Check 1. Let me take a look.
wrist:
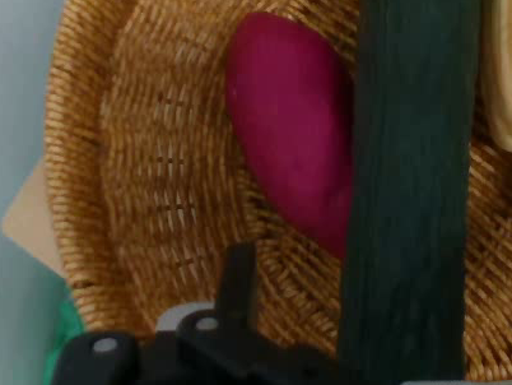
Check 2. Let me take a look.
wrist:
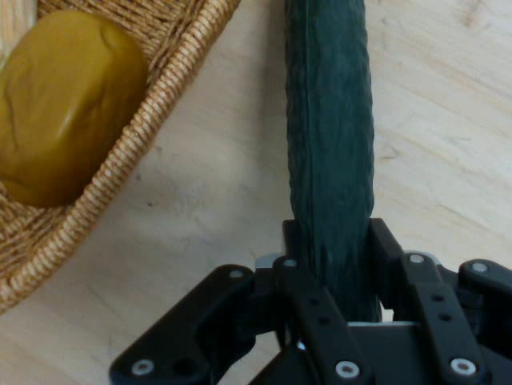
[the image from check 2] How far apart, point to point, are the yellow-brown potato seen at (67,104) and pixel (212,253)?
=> 4.0 inches
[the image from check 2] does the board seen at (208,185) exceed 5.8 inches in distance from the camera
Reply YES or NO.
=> YES
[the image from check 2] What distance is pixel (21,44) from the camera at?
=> 8.3 inches
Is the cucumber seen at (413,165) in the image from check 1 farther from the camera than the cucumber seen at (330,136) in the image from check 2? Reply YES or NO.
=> YES
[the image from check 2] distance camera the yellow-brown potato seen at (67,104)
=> 8.0 inches
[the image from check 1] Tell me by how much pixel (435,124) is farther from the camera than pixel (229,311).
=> 3.3 inches
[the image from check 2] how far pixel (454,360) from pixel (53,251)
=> 5.7 inches
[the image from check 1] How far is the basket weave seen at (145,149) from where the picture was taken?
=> 11.5 inches
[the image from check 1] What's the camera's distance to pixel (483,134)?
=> 11.2 inches
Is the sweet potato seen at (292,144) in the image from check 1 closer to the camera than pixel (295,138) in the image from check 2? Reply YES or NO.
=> NO
